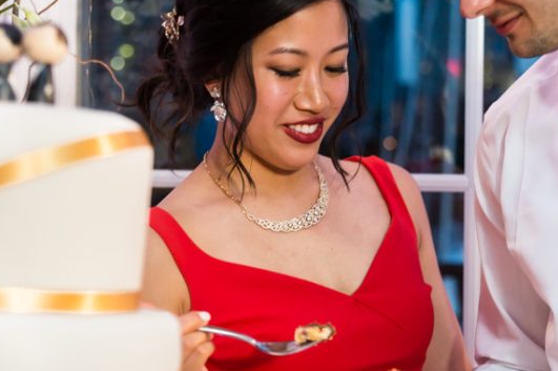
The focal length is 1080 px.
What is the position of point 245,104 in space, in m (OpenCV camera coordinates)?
(-0.06, -0.16, 2.11)

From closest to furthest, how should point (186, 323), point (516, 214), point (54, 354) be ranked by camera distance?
point (54, 354) → point (186, 323) → point (516, 214)

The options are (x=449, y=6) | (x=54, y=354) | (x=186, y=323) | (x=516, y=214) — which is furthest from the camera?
(x=449, y=6)

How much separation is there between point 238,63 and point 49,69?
1.08m

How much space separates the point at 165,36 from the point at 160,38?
2 centimetres

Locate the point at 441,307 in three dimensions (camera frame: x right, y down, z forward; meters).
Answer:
(0.34, 0.26, 2.27)

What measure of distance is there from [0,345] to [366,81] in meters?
1.82

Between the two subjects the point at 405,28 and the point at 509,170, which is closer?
the point at 509,170

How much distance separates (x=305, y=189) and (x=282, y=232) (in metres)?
0.13

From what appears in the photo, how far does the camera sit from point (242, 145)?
7.07 feet

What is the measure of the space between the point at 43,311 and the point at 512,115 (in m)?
1.11

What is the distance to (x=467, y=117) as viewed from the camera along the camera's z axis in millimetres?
2678

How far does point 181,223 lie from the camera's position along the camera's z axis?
211 cm

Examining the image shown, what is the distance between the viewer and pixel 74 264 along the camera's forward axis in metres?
0.97

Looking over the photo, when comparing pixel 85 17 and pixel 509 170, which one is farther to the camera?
pixel 85 17

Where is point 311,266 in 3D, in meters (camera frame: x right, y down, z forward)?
(0.06, 0.16, 2.14)

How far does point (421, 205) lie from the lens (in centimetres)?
239

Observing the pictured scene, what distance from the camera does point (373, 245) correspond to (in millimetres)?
2235

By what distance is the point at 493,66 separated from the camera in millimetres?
2686

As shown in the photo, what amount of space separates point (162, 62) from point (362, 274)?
0.63 m

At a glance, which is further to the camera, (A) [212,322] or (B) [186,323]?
(A) [212,322]

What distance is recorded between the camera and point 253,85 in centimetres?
207

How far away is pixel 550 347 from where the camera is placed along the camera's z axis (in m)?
1.69
